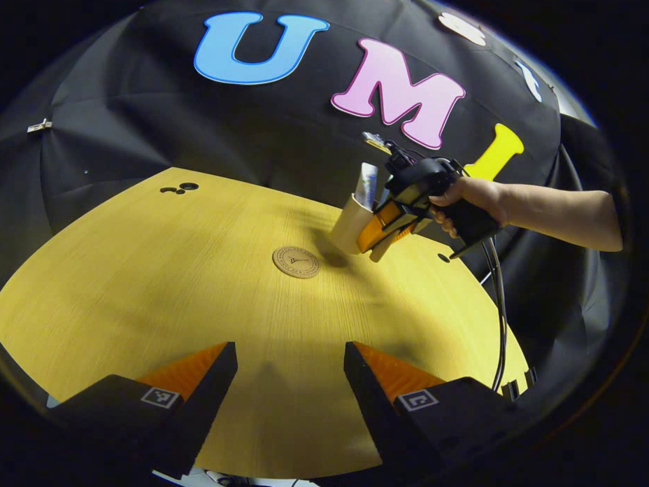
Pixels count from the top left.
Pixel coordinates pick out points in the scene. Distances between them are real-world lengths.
range the spot at (x=448, y=336) to the spot at (x=273, y=117) - 66.7 cm.
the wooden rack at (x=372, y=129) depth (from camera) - Not in frame.
depth at the spot at (x=157, y=280) - 22.1 cm.
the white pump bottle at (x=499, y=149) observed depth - No white pump bottle in this image.
the yellow wooden desktop at (x=162, y=291) depth (from camera) - 21.3 cm.
round coaster position in the image - (x=296, y=262)
